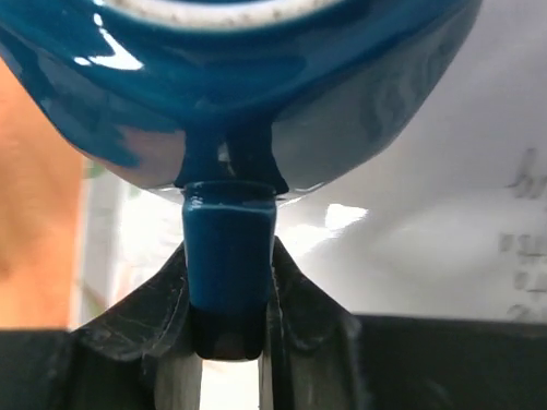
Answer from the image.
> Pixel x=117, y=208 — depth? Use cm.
~25.0cm
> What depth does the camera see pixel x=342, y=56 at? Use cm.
~6.3cm
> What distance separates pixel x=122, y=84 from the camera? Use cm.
~6.3cm
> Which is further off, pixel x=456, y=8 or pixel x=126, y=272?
pixel x=126, y=272
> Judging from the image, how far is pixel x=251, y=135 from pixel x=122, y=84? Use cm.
~2.0cm
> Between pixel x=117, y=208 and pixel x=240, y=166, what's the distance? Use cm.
~19.0cm
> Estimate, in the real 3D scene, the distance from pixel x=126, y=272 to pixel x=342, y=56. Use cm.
~21.2cm
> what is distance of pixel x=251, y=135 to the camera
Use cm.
~7.0cm
